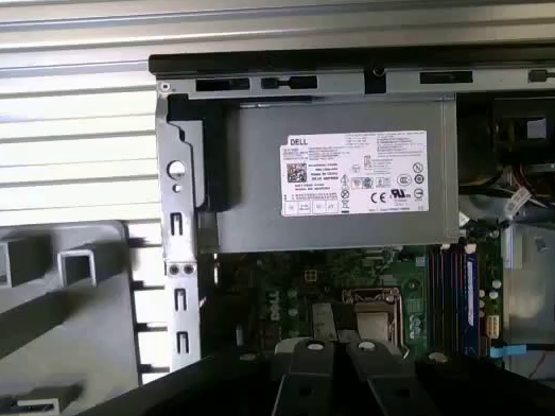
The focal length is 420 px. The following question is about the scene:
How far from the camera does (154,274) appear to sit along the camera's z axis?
0.388 meters

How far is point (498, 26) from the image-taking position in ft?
1.160

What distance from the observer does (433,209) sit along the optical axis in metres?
0.219

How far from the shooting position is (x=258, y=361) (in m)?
0.113

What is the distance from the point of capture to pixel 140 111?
379mm

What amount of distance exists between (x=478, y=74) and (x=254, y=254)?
23.1 cm

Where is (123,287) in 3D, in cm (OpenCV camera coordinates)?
(-13.9, 7.2, 38.7)

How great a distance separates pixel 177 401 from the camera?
0.306 feet

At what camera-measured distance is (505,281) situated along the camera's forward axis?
1.222ft

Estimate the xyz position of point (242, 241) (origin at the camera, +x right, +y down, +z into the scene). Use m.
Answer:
(-0.018, 0.018, 0.225)

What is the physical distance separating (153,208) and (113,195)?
0.126 feet

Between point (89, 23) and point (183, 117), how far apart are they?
234 millimetres

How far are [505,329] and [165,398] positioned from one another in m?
0.374

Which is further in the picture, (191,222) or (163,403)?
(191,222)

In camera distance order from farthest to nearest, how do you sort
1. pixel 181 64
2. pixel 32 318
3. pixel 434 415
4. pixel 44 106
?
pixel 44 106 → pixel 32 318 → pixel 181 64 → pixel 434 415

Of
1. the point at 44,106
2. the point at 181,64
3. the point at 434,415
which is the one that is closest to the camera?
the point at 434,415

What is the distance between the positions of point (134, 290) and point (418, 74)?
308mm

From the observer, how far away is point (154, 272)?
388 millimetres

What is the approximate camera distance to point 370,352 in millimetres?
117

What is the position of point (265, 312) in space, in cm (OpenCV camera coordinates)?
(-1.0, 9.3, 37.3)

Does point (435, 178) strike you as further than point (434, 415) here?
Yes

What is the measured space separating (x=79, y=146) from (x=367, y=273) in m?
0.282

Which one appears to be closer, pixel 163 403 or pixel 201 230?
pixel 163 403
